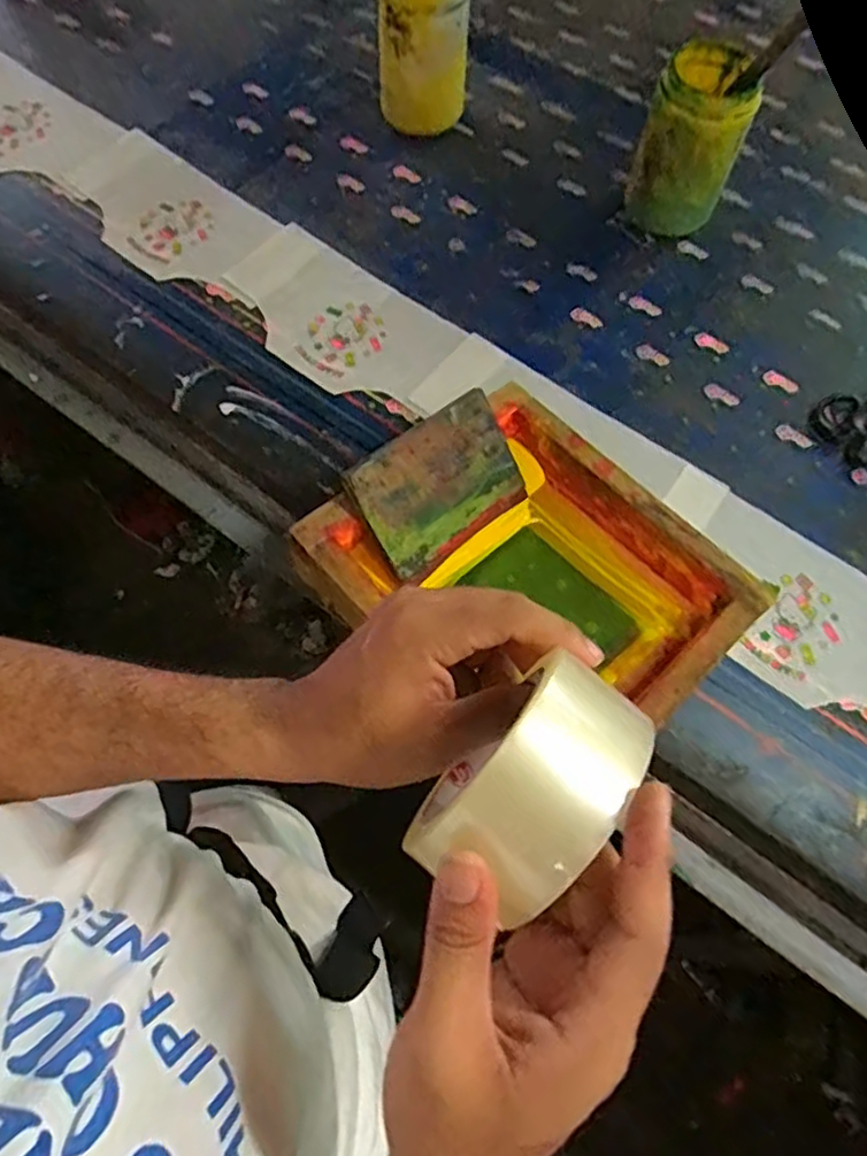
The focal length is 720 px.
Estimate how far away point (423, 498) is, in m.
0.57
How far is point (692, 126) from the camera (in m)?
0.68
